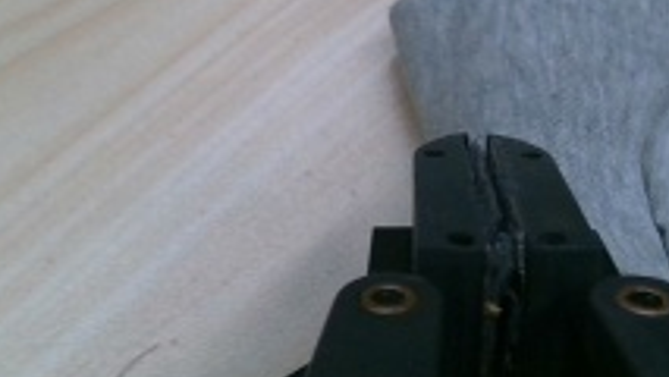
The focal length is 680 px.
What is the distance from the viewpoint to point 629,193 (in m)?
0.099

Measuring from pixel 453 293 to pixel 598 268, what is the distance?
17 millimetres

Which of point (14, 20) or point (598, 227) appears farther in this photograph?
point (14, 20)

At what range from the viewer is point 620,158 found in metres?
0.102

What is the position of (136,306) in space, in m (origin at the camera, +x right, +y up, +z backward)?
(-0.035, -0.021, -0.129)

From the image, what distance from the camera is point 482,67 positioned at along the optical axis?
4.31 inches

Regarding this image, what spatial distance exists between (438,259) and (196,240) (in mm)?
68

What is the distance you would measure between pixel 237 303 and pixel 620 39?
8.2cm

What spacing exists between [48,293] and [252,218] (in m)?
0.038

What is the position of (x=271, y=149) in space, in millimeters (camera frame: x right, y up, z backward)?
(-12, 8, -142)

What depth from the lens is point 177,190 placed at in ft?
0.456

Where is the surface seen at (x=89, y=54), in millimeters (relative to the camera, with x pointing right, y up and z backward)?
(-53, 29, -155)

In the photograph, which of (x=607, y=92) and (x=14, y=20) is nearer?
(x=607, y=92)

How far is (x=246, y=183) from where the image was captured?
5.46 inches

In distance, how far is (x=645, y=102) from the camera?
107 mm

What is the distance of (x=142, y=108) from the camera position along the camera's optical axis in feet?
0.485

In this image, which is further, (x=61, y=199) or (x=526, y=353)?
(x=61, y=199)

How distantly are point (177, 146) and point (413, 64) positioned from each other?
2.07 inches

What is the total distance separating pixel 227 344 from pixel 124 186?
39mm

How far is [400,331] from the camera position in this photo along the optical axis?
0.067 metres

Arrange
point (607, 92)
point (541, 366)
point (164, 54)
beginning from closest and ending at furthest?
point (541, 366)
point (607, 92)
point (164, 54)

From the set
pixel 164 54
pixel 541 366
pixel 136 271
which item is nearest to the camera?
pixel 541 366

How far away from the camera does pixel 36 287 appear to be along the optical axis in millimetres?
132
